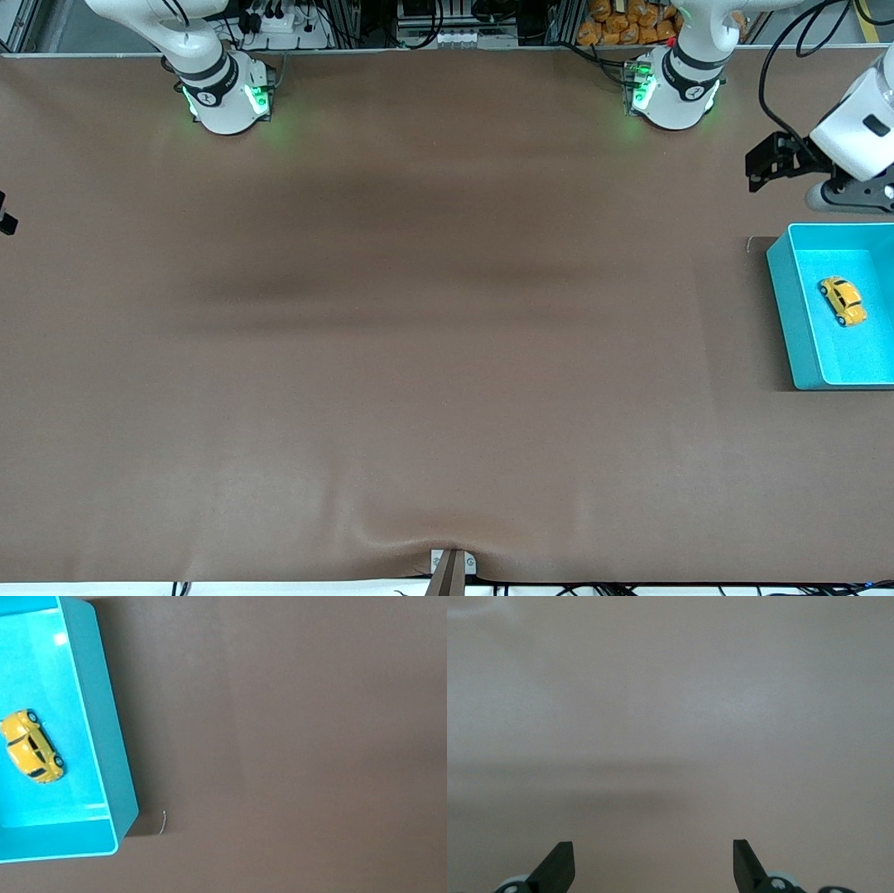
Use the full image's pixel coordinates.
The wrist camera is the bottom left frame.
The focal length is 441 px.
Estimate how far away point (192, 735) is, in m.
0.61
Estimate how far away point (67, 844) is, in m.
0.59
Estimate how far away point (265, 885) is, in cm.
66.9
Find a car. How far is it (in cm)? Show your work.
Location: (32, 747)
Opposite edges: (11, 715), (49, 782)
Size in pixels = √((49 - 11)² + (782 - 715)²) = 77 px
Actual size ≈ 10.3 cm
Depth = focal length × actual size / size in pixels = 441 × 10.3 / 77 = 59.0 cm
